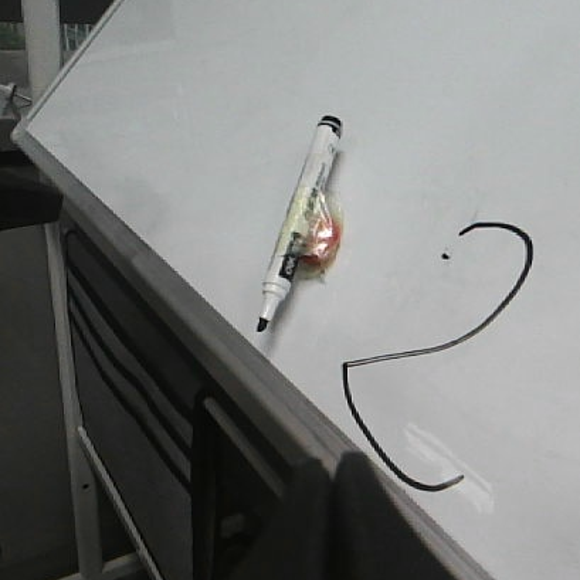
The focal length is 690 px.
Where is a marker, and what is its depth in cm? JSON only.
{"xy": [318, 165], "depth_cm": 39.5}
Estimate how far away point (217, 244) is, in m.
0.462
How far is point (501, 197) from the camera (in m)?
0.335
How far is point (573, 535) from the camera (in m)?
0.246
